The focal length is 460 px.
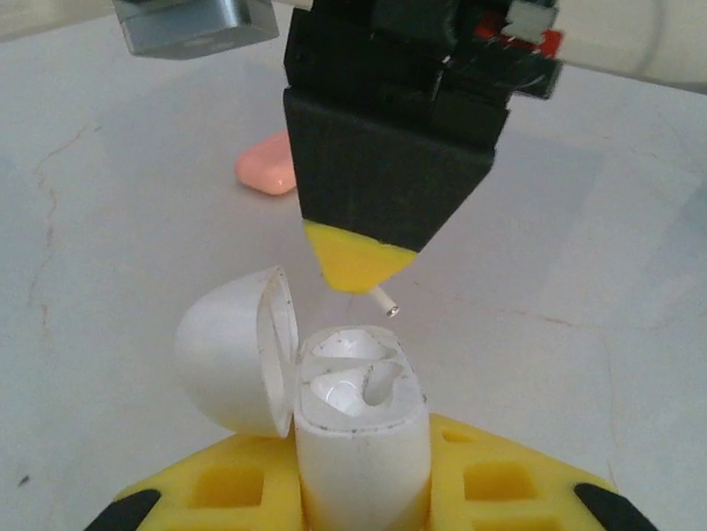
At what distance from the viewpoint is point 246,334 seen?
2.44 inches

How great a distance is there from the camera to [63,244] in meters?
0.260

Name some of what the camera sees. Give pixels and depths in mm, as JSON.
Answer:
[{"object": "white charging case", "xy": [359, 456], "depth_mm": 60}]

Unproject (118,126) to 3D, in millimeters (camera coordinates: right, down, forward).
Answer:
(-187, -110, 365)

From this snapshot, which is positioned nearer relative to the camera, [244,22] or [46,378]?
[244,22]

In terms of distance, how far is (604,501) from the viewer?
0.189ft

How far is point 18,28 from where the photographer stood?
51.9 centimetres

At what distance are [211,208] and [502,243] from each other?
18.5 cm

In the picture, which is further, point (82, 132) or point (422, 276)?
point (82, 132)

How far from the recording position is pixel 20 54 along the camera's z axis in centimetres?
46.0

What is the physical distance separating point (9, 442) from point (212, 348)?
0.555 ft

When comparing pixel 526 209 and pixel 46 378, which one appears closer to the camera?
pixel 46 378

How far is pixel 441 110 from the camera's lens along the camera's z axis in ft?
0.388

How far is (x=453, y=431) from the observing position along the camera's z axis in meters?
0.078

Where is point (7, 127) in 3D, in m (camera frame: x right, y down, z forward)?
(-0.265, -0.105, 0.352)

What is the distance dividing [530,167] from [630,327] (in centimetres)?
16.1

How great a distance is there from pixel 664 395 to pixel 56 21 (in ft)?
2.301

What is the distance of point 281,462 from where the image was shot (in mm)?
69
